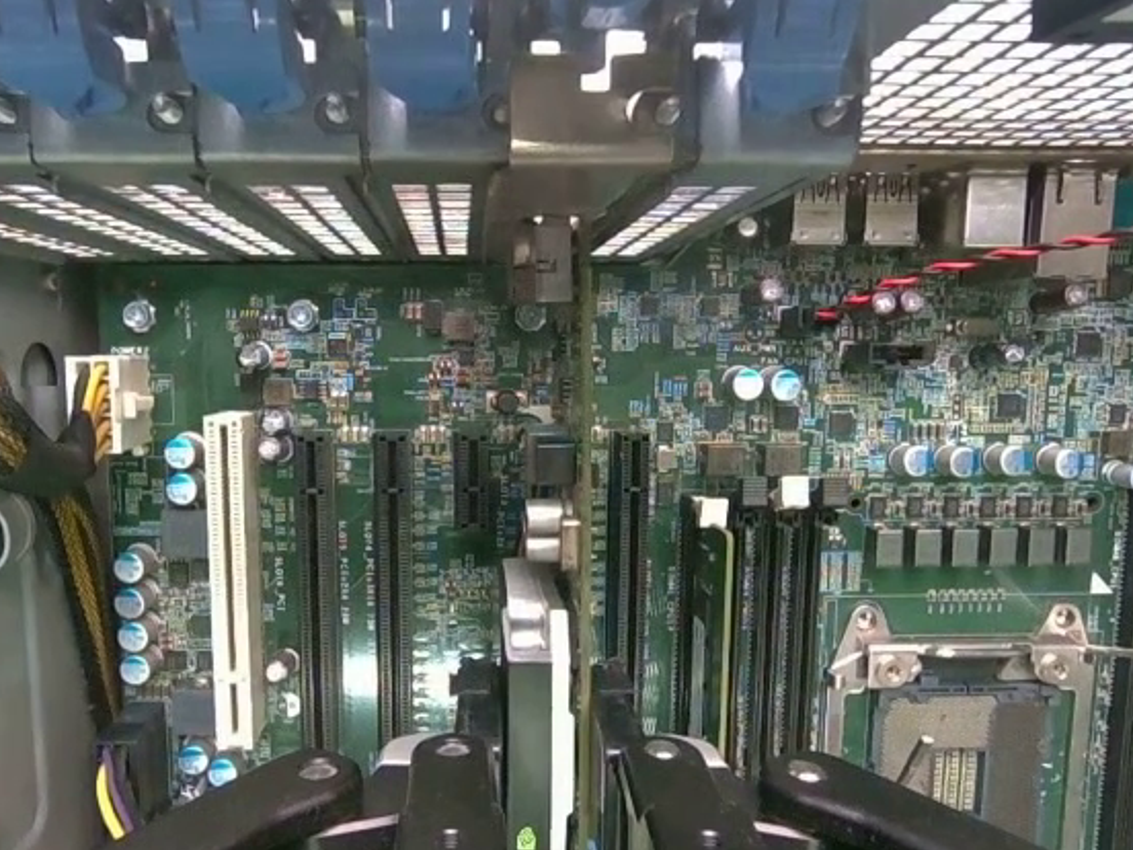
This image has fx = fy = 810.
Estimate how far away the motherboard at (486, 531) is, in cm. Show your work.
Physical span ≈ 27.6 cm
Opposite edges: (111, 518), (1125, 554)
Span in pixels = √((1125 - 111)² + (554 - 518)²) = 1015 px
Distance = focal length · physical span / span in pixels = 810 · 27.6 / 1015 = 22.0 cm
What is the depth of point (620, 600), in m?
0.216
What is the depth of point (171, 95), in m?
0.096
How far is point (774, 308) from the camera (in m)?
0.212
